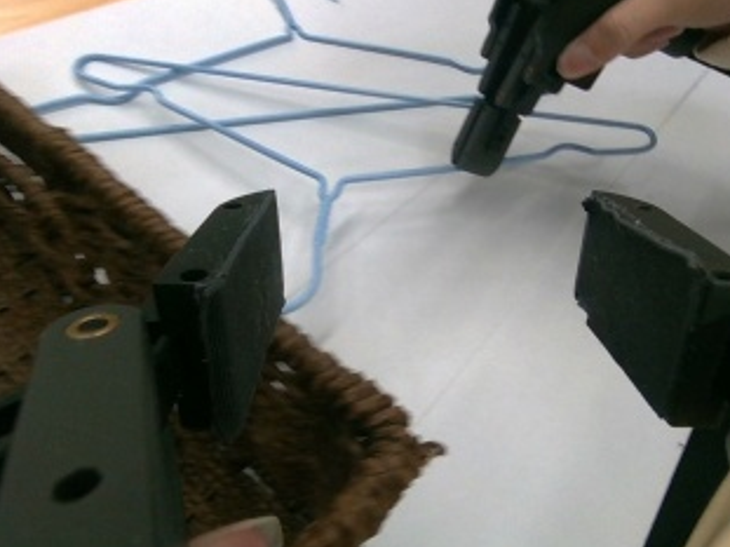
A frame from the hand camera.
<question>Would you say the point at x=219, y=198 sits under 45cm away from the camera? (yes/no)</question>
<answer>yes</answer>
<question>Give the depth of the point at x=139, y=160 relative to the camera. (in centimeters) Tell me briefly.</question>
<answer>That's 31.5cm.</answer>
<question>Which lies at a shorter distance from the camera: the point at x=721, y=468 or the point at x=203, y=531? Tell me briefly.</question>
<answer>The point at x=203, y=531, I think.</answer>
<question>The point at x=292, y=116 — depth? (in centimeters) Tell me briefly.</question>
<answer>Depth: 35.7cm.</answer>
